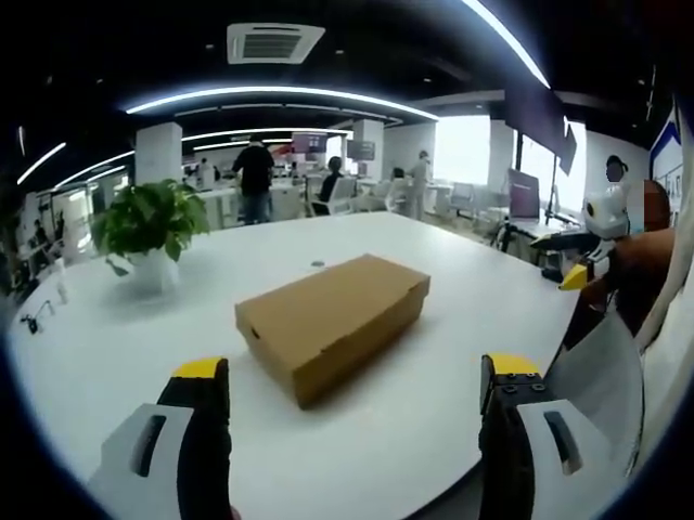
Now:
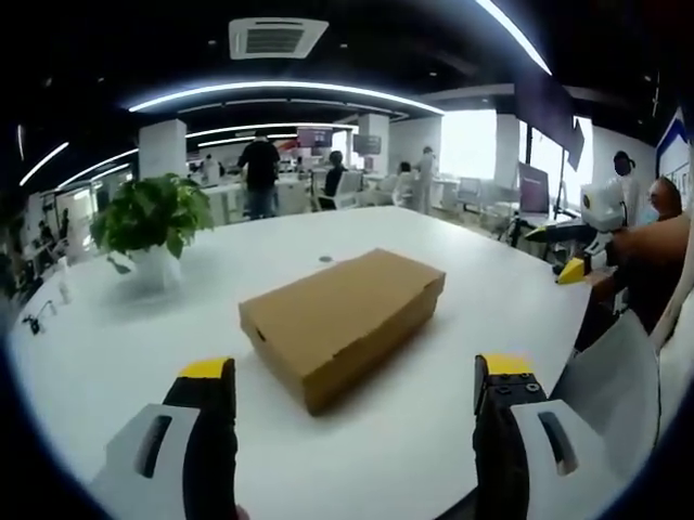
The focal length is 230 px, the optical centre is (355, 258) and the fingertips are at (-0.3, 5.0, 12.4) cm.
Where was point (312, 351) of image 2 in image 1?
[302, 347]
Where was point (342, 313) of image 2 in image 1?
[331, 313]
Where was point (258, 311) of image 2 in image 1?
[253, 311]
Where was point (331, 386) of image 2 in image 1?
[320, 381]
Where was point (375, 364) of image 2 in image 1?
[364, 361]
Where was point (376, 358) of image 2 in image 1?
[364, 355]
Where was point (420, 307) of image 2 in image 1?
[406, 308]
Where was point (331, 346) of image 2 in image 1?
[319, 342]
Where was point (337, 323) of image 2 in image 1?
[326, 322]
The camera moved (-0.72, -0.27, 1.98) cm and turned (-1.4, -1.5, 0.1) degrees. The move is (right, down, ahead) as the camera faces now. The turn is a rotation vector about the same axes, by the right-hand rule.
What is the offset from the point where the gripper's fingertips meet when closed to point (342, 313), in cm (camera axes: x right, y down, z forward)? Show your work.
Match in image 1: (331, 313)
Lens distortion: small
Without the rotation = (331, 313) rotated by (1.4, 1.5, -0.1) degrees = (337, 307)
Disparity in y = 307 - 313 = -6 px, too small to triangulate
Depth ≈ 27.6 cm
Right of the camera ≈ -1.6 cm
Down from the camera ≈ 6.8 cm
Offset = (right, down, depth) - fingertips = (-1.6, 6.8, 27.6) - (-0.3, 5.0, 12.4) = (-1.3, 1.8, 15.2) cm
Between the fingers? no
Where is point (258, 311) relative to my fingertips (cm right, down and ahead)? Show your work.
Match in image 1: (253, 311)
Lens distortion: small
Without the rotation = (253, 311) rotated by (1.4, 1.5, -0.1) degrees = (261, 305)
Disparity in y = 305 - 311 = -6 px, too small to triangulate
Depth ≈ 26.9 cm
Right of the camera ≈ -12.3 cm
Down from the camera ≈ 6.8 cm
Offset = (right, down, depth) - fingertips = (-12.3, 6.8, 26.9) - (-0.3, 5.0, 12.4) = (-12.0, 1.8, 14.5) cm
Between the fingers? no
